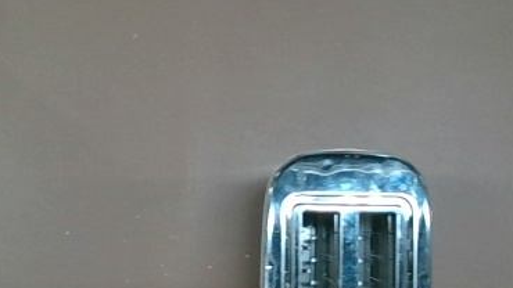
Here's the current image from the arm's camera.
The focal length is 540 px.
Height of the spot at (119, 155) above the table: 0.0cm.
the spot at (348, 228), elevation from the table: 18.1cm.
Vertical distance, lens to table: 66.8cm.
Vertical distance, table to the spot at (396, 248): 17.5cm.
